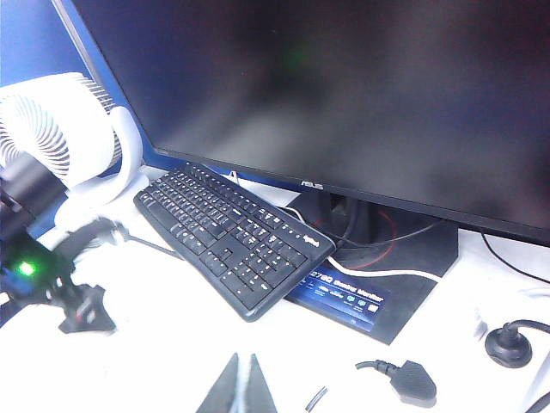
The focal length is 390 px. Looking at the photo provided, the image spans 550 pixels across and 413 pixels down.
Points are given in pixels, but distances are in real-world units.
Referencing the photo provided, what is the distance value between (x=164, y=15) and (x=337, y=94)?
203 mm

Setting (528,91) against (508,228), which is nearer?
(528,91)

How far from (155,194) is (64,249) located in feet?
1.09

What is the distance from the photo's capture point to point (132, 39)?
0.46m

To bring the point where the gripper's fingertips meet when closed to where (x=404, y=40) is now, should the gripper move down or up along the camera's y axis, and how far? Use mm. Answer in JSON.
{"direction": "up", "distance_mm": 152}

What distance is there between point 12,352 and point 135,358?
0.21 metres

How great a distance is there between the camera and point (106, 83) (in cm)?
85.8

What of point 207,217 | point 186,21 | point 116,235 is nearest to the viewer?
point 186,21

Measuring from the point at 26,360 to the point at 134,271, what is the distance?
18.2 cm

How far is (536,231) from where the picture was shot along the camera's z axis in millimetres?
316

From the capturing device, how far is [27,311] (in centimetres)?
61.4

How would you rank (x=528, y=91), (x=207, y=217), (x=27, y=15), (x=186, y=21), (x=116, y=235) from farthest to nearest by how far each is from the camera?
(x=27, y=15) → (x=207, y=217) → (x=116, y=235) → (x=186, y=21) → (x=528, y=91)

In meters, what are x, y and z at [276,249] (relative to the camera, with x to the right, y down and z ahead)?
(-0.005, 0.060, 0.523)

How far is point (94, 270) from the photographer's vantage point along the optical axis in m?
0.65

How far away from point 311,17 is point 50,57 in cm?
75.0

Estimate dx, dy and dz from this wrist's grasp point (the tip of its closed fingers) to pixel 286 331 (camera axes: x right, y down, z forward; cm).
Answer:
(1.7, 11.4, 37.3)

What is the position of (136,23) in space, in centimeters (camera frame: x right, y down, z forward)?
(-16.0, -20.2, 43.7)

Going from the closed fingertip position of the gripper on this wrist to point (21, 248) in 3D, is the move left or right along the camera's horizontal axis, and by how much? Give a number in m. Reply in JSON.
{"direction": "left", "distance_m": 0.242}

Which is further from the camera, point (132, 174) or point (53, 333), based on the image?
point (132, 174)

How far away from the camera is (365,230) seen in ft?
1.65

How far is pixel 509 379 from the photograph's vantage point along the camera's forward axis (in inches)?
13.30

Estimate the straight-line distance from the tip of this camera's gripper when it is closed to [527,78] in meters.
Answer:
0.25

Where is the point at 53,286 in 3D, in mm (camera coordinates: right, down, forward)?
(-232, 83, 403)

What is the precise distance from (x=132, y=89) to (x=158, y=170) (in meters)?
0.38

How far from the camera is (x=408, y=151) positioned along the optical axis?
1.103 feet

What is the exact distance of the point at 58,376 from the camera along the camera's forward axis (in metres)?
0.50
